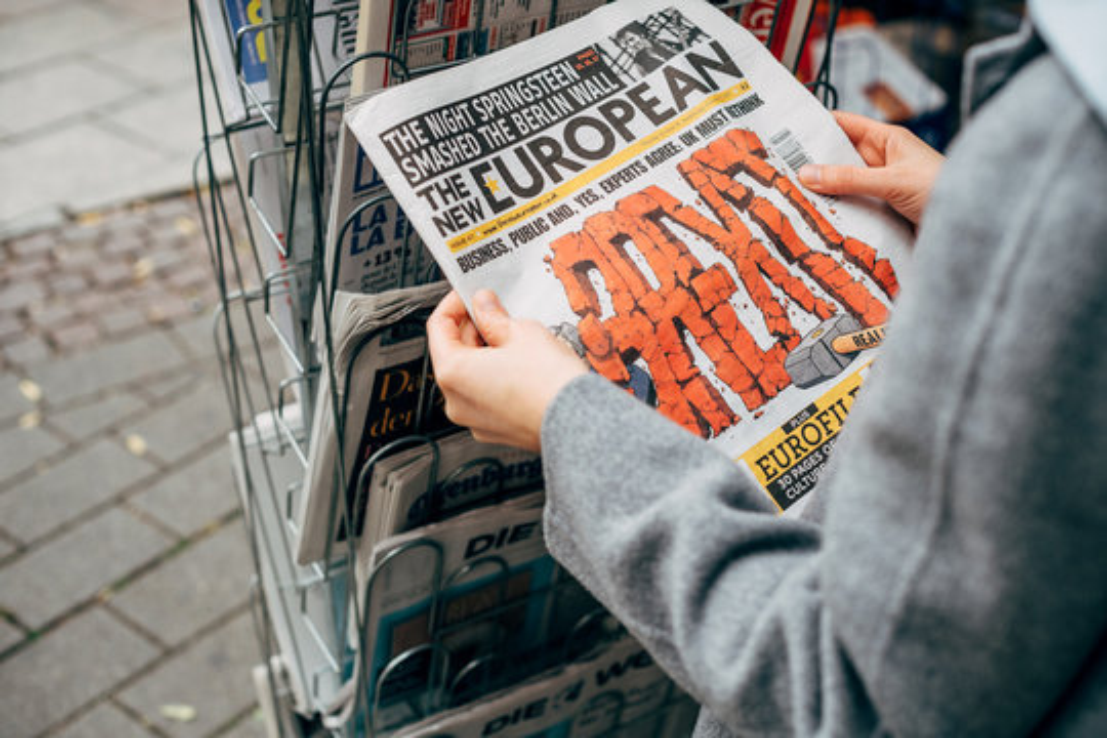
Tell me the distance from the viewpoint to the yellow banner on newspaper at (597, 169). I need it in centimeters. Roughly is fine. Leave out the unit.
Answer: 102
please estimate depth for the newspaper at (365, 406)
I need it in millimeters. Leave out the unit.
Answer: 1068
